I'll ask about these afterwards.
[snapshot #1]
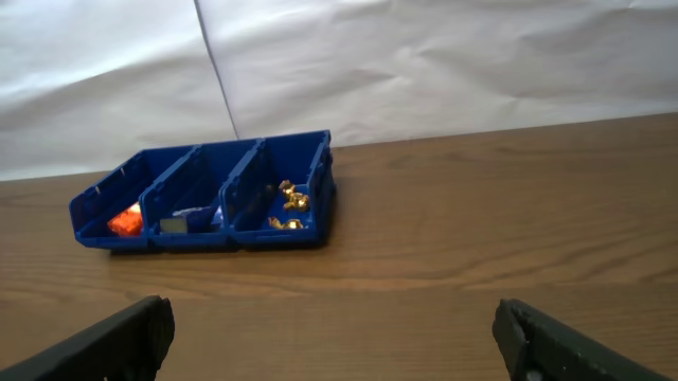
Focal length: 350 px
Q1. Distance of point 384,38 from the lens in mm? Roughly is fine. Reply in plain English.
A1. Point 384,38 appears at a camera distance of 516 millimetres.

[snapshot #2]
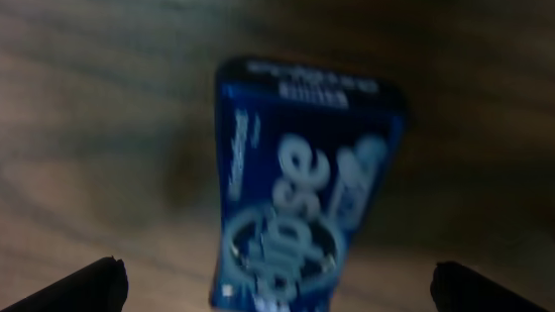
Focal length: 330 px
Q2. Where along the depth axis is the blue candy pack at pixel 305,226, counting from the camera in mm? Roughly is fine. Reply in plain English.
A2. In camera coordinates, the blue candy pack at pixel 305,226 has a depth of 86 millimetres.

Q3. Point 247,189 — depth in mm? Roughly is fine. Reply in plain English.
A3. Measured from the camera, point 247,189 is 82 millimetres away.

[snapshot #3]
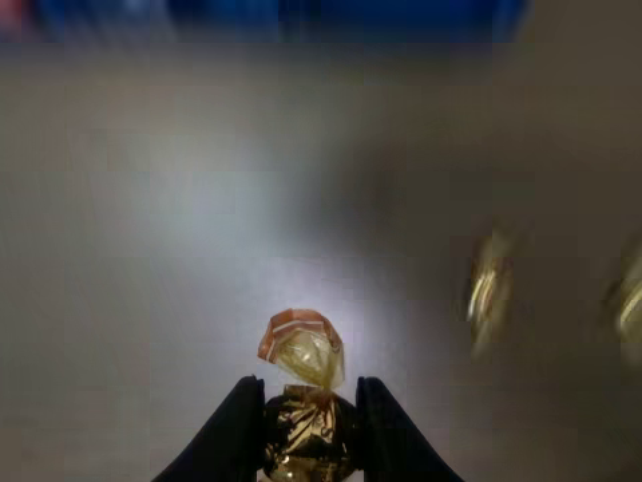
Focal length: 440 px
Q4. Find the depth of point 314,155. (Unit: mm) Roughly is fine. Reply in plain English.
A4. Point 314,155 lies at roughly 215 millimetres from the camera.

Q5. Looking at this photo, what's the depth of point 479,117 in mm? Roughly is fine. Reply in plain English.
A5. In camera coordinates, point 479,117 has a depth of 211 millimetres.

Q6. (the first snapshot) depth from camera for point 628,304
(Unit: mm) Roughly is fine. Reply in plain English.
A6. Relative to the camera, point 628,304 sits at a depth of 269 millimetres.

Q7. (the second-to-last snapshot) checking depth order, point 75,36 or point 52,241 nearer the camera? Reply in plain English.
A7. Comparing how far point 75,36 and point 52,241 are from the camera, the nearer is point 75,36.

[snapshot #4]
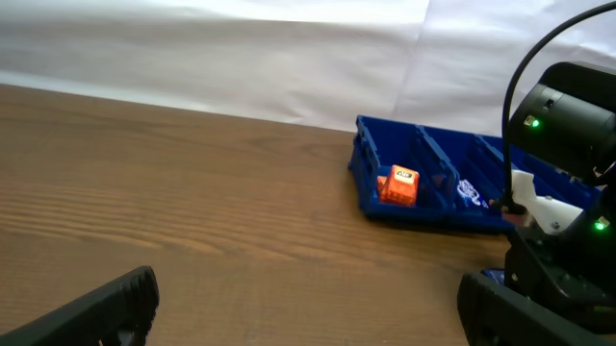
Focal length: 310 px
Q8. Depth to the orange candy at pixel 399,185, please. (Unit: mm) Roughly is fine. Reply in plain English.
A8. The orange candy at pixel 399,185 appears at a camera distance of 392 millimetres.

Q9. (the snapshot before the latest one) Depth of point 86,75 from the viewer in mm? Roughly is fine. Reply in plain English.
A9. The depth at point 86,75 is 209 millimetres.

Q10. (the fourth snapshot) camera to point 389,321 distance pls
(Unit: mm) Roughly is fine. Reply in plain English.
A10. Seen from the camera, point 389,321 lies at a depth of 279 millimetres.

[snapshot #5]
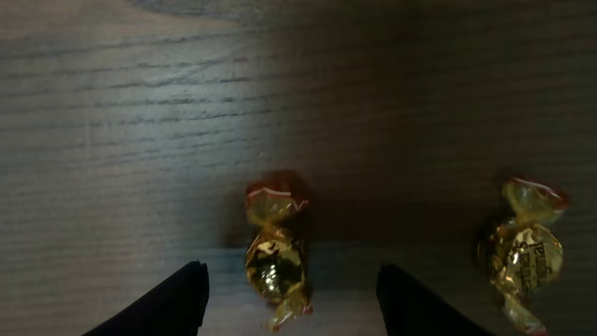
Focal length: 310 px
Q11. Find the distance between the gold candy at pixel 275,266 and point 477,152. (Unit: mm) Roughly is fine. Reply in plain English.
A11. Between the gold candy at pixel 275,266 and point 477,152, the distance is 78 millimetres.

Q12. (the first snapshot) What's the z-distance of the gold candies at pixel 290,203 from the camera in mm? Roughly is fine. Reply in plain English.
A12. The estimated depth of the gold candies at pixel 290,203 from the camera is 459 millimetres.

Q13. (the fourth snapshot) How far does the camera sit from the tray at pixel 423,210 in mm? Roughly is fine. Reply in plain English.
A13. The distance from the camera to the tray at pixel 423,210 is 376 millimetres.

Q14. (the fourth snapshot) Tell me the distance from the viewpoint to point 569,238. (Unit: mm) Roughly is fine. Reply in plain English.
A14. Point 569,238 is at a depth of 229 millimetres.

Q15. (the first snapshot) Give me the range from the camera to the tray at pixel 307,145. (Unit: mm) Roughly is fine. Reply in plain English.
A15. Measured from the camera, the tray at pixel 307,145 is 482 millimetres away.

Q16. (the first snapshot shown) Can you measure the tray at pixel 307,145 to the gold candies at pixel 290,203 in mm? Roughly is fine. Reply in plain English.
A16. As the crow flies, the tray at pixel 307,145 to the gold candies at pixel 290,203 is 86 millimetres.

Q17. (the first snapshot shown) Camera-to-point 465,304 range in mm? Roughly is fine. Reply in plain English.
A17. Seen from the camera, point 465,304 lies at a depth of 293 millimetres.

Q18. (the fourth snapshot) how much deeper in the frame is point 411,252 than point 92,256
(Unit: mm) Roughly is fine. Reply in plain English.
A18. From the camera, point 411,252 is more distant than point 92,256 by 71 millimetres.

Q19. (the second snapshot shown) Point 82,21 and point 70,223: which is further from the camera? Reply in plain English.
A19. From the camera's viewpoint, the farther of point 82,21 and point 70,223 is point 70,223.

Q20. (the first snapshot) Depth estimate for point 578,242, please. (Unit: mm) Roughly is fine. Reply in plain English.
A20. Point 578,242 appears at a camera distance of 333 millimetres.

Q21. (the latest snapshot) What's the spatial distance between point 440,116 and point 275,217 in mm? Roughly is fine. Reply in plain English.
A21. The distance separating point 440,116 and point 275,217 is roughly 64 millimetres.

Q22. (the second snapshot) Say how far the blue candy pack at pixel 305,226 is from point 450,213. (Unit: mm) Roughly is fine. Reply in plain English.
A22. In the real scene, the blue candy pack at pixel 305,226 and point 450,213 are separated by 47 millimetres, point to point.

